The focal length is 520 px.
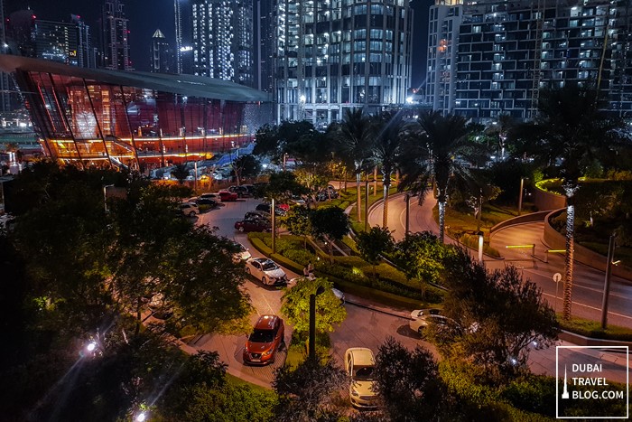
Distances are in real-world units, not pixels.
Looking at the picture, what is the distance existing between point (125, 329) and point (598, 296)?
21566mm

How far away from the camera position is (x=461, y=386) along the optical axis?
12.5 meters

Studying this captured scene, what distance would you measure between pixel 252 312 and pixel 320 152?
123ft

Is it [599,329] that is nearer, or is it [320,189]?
[599,329]

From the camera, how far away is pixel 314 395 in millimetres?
10836

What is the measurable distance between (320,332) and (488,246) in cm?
1890

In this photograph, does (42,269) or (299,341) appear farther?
(299,341)

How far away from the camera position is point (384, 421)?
996cm

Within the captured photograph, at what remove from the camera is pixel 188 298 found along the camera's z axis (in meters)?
13.3

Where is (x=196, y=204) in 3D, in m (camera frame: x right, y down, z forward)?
(-11.18, -0.59, 48.38)

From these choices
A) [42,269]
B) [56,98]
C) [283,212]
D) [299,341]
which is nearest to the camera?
[42,269]

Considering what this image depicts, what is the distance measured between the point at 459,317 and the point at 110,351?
847cm

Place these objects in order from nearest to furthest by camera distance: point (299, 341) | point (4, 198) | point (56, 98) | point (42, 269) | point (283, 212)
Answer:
point (42, 269) → point (299, 341) → point (4, 198) → point (283, 212) → point (56, 98)

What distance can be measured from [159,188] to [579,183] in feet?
56.6

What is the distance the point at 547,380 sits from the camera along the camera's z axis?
13.5m

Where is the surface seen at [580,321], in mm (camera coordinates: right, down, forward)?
(10192, 4251, 19969)

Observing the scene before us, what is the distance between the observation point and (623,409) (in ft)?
36.7

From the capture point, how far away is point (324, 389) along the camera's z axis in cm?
1095

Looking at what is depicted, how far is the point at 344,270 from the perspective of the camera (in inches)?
1056

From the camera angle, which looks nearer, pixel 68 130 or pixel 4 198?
pixel 4 198

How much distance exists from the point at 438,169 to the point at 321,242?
34.6ft

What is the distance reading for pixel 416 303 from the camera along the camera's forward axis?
22750 mm

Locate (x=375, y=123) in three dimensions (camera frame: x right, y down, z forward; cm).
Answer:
(463, -686, 4053)
